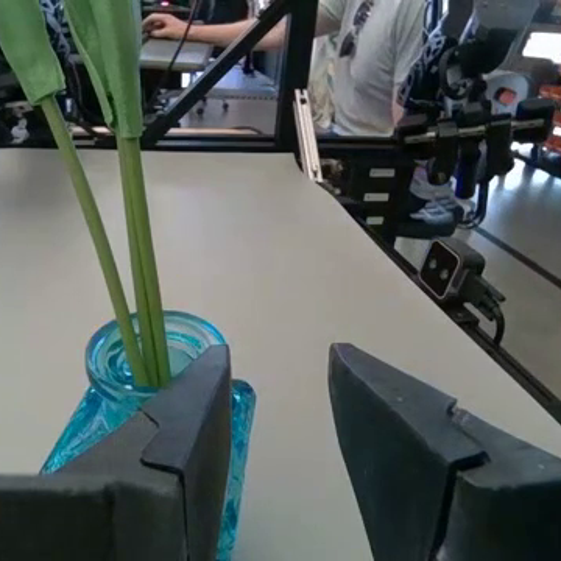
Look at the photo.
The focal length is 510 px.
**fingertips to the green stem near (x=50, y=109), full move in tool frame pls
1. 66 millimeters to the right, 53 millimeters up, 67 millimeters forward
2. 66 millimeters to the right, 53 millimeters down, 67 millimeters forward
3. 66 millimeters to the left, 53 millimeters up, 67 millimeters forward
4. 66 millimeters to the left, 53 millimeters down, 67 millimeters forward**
3

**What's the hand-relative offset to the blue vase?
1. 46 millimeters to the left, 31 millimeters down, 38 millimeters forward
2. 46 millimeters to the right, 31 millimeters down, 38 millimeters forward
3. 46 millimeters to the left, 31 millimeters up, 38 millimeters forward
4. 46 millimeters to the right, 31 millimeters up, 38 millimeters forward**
1

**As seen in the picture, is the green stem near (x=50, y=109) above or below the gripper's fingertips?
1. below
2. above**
2

